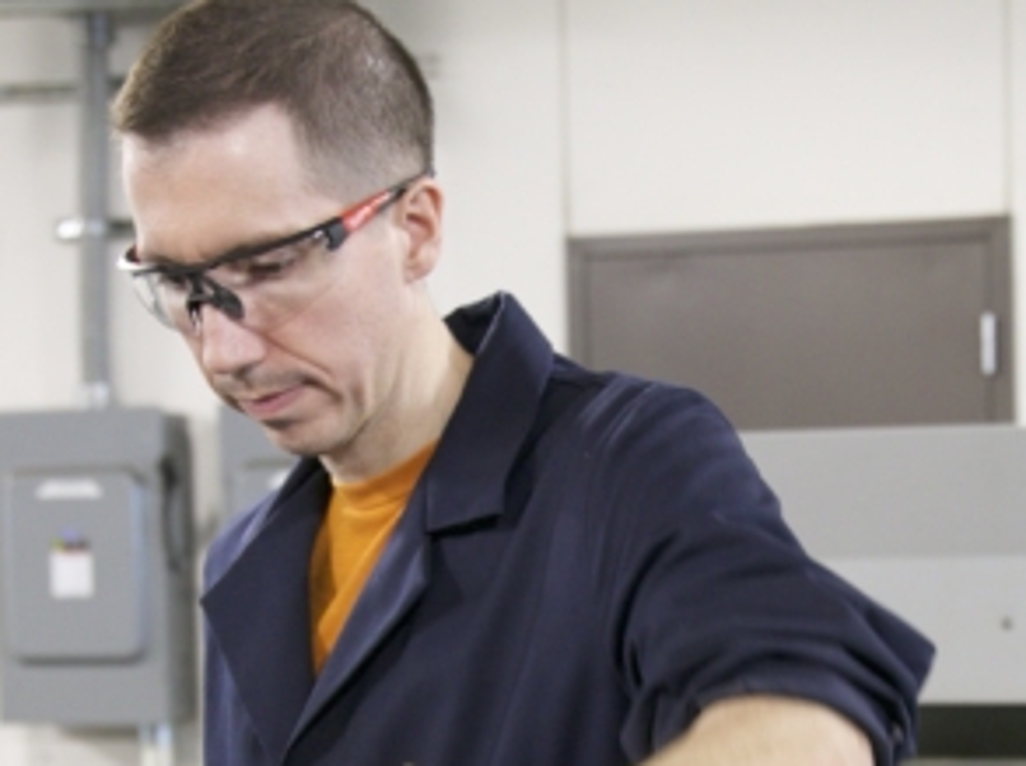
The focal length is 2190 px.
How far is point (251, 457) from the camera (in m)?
4.066
